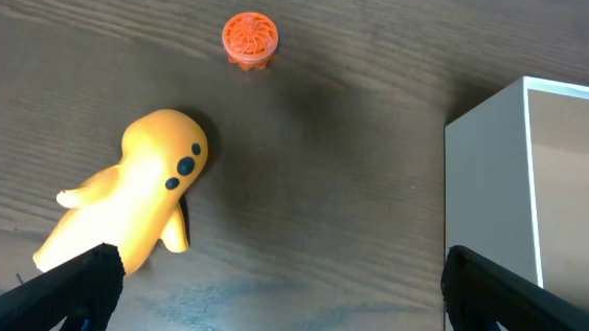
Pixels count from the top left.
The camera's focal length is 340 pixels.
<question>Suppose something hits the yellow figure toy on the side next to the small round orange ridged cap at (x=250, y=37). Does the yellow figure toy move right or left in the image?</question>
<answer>left</answer>
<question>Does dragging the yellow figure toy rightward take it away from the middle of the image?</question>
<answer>no</answer>
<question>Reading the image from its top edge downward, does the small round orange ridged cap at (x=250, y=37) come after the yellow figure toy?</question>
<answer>no</answer>
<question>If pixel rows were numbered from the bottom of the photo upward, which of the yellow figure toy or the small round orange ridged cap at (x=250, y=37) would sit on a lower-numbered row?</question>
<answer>the yellow figure toy</answer>
